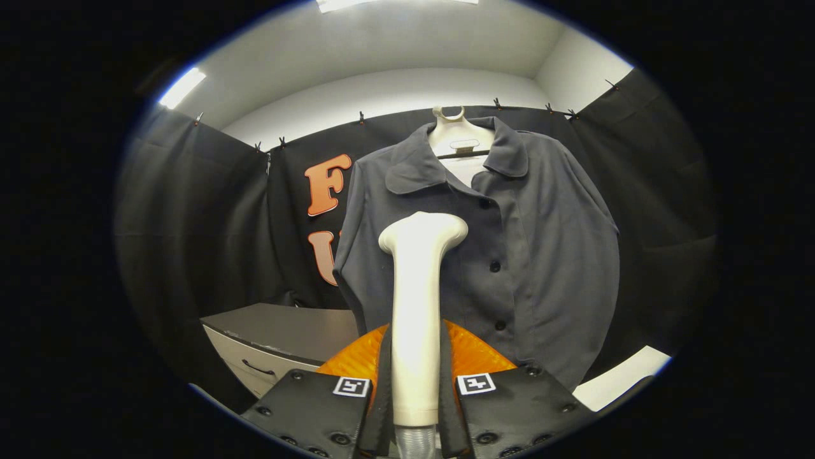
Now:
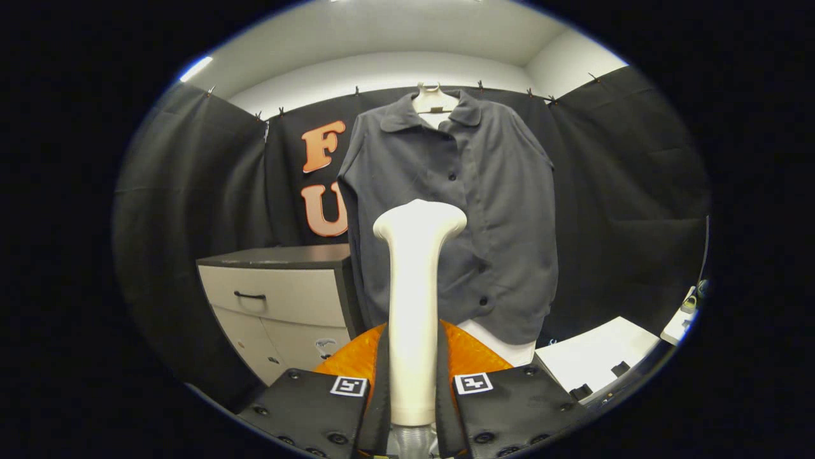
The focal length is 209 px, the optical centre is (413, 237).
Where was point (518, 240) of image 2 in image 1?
[570, 337]
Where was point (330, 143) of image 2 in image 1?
[335, 182]
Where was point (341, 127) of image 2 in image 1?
[347, 163]
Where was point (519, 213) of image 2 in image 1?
[576, 305]
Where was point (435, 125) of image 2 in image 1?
[467, 180]
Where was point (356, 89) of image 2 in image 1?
[361, 115]
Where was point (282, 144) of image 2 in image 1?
[285, 180]
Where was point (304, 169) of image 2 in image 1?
[309, 213]
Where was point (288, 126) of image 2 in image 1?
[290, 159]
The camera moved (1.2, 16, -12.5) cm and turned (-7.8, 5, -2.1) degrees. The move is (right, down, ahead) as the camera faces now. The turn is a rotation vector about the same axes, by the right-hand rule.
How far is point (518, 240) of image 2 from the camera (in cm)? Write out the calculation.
Same point in image 1: (570, 337)
Lens distortion: too large to triangulate
Estimated depth ≈ 40.5 cm
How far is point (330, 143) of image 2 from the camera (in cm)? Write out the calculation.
Same point in image 1: (335, 182)
Lens distortion: too large to triangulate
Estimated depth ≈ 115.5 cm
